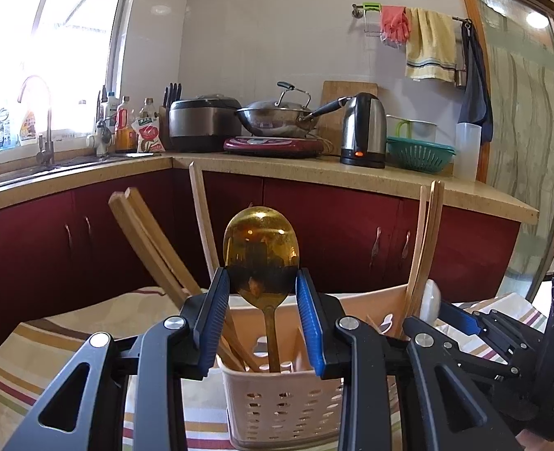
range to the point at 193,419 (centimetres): 19.1
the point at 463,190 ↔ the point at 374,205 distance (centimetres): 24.2
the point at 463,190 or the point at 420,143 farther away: point at 420,143
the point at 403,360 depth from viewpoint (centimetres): 6.7
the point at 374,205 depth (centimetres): 56.9
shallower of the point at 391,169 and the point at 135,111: point at 391,169
